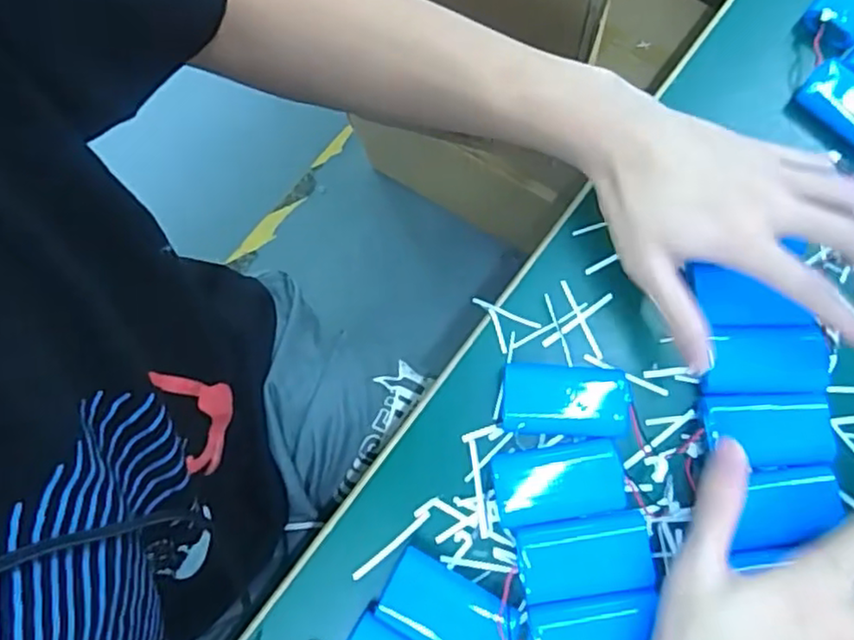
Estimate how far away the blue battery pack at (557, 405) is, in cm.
37.0
